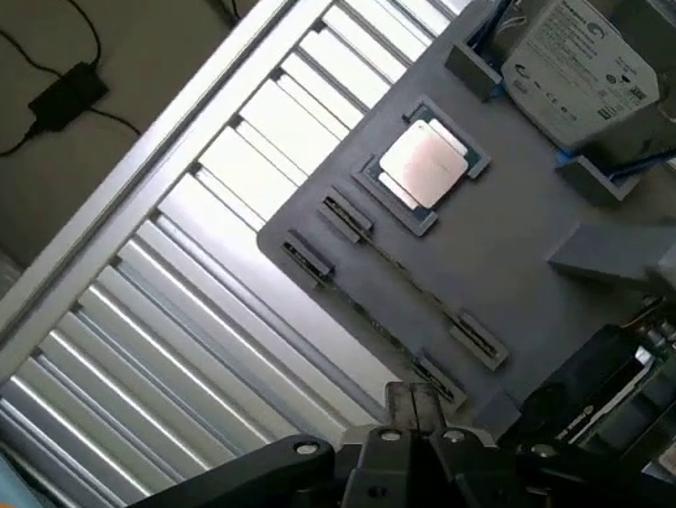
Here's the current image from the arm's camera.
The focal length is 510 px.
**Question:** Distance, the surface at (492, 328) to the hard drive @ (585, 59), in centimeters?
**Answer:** About 16.5 cm, straight-line.

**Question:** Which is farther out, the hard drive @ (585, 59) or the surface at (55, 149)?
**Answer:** It's the surface at (55, 149).

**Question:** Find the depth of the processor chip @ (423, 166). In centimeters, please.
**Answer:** 30.1 cm or so.

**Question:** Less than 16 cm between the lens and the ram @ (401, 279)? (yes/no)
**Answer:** No

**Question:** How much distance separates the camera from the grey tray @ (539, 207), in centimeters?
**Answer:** About 30.9 cm from the camera.

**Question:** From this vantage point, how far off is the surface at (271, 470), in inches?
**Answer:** The camera is 3.7 in from the surface at (271, 470).

